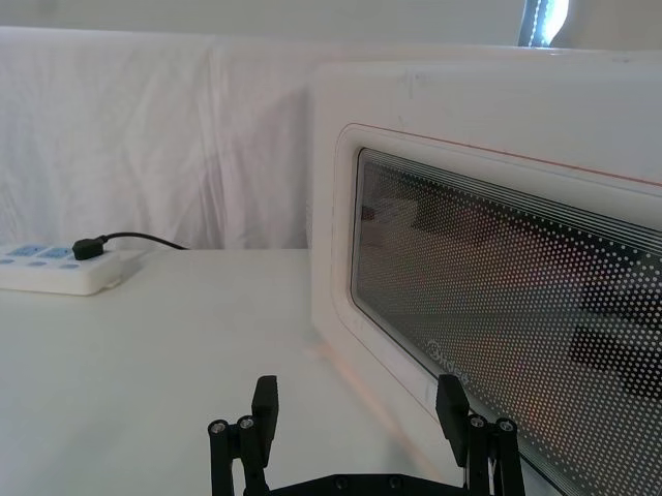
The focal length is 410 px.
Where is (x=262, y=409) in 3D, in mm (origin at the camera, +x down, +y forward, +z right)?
(64, 162, -29)

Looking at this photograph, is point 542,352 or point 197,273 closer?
point 542,352

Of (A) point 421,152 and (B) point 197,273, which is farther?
(B) point 197,273

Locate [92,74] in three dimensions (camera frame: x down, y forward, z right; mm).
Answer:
(-248, 580, -346)

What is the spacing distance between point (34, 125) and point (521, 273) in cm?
68.9

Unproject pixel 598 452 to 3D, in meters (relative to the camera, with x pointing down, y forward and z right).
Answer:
(0.083, 0.165, 0.107)

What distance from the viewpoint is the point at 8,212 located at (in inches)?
24.79

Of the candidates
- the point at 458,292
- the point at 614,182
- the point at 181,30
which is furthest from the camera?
the point at 181,30

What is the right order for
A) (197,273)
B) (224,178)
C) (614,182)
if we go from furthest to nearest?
(224,178) > (197,273) > (614,182)

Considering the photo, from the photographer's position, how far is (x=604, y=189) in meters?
0.148

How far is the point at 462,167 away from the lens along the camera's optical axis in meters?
0.207

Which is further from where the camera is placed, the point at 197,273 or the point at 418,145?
the point at 197,273

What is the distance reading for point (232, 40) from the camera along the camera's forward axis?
59.3 cm

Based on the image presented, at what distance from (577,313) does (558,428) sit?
0.178ft

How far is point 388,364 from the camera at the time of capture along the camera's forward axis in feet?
0.950

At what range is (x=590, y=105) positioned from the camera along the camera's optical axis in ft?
0.484

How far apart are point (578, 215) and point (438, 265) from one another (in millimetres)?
90

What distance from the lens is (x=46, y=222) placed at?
641mm

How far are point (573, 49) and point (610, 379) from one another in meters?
0.915

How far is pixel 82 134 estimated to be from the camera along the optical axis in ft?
1.981

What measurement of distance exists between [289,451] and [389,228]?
0.545 ft

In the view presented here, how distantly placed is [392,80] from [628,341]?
0.587 ft

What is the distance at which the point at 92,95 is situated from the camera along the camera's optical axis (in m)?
0.588
